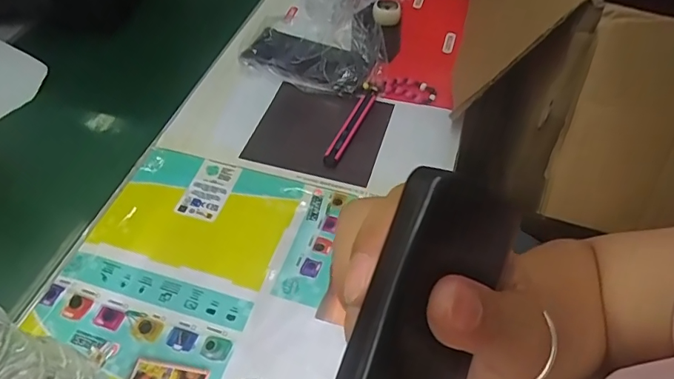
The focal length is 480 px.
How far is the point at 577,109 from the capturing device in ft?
1.358

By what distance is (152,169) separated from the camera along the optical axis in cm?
52.3

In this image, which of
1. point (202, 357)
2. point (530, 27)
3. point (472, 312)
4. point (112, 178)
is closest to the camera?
point (472, 312)

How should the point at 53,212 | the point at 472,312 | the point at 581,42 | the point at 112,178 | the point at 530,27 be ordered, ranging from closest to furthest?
the point at 472,312 → the point at 581,42 → the point at 530,27 → the point at 53,212 → the point at 112,178

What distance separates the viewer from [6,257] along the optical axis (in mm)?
623

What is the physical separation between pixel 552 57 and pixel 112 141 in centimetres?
63.9

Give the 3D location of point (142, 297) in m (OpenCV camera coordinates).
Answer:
(-0.174, 0.097, 0.430)

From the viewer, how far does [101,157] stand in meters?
0.754

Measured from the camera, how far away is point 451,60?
2.165 feet

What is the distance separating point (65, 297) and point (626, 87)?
516 mm

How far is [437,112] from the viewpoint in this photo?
56.8 cm

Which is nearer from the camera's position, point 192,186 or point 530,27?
point 192,186

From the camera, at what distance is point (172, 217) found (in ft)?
1.589

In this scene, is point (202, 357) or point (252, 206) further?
point (252, 206)

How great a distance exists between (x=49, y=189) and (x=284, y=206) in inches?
16.31

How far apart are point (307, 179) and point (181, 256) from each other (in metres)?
0.149

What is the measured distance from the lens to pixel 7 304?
0.620 metres

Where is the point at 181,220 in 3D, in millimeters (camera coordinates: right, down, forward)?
(-157, 31, 483)

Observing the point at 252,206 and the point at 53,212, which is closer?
the point at 252,206

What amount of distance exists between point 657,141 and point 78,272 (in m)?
0.533

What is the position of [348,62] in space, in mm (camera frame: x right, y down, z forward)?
(14, -158, 598)

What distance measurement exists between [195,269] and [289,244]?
91 mm

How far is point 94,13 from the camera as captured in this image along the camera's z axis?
68.7cm
